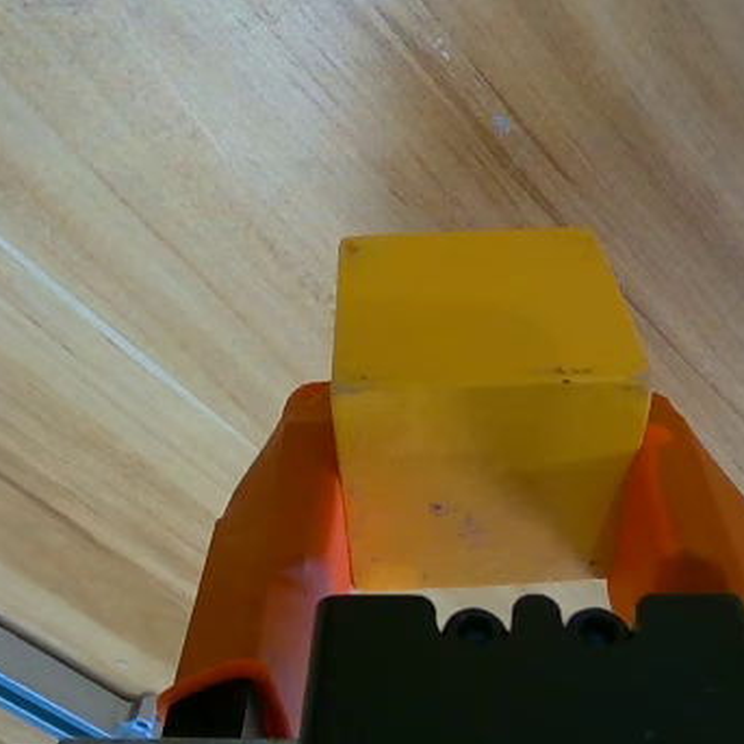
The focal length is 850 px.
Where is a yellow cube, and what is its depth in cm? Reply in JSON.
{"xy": [491, 365], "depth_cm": 11.2}
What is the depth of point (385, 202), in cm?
17.7
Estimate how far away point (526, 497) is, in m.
0.124
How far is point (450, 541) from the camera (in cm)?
12.9
